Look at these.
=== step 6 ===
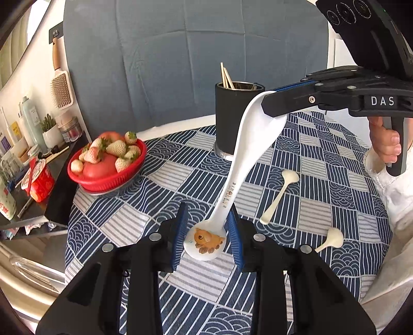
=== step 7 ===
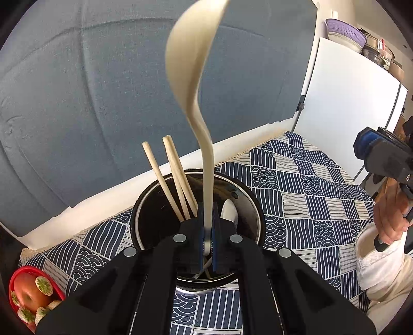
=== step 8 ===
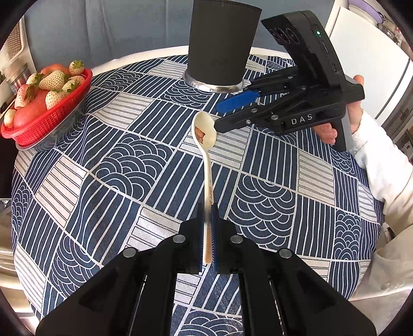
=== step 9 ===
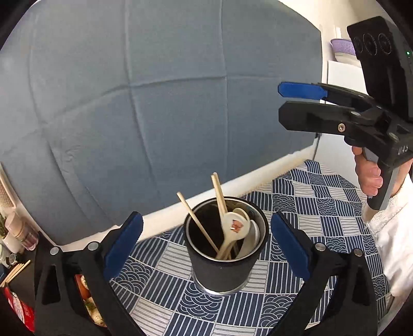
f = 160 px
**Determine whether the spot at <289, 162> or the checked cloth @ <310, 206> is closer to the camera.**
The checked cloth @ <310, 206>.

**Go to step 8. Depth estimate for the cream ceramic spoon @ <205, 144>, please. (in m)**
0.174 meters.

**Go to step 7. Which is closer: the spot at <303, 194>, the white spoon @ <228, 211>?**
The white spoon @ <228, 211>.

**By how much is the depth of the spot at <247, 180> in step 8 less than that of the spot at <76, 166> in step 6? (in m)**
0.053 meters.

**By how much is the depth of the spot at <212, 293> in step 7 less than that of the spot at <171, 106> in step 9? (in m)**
0.105 meters.

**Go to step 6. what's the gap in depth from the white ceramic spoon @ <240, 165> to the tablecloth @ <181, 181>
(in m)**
0.200 meters.

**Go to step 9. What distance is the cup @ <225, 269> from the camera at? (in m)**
0.147 meters.

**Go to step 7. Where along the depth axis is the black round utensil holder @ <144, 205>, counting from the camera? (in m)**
0.121 meters.

